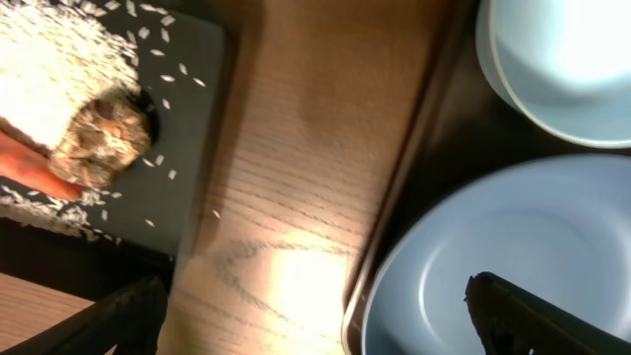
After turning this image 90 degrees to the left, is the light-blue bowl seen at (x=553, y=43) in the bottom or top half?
top
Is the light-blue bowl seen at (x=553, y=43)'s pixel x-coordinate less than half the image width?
no
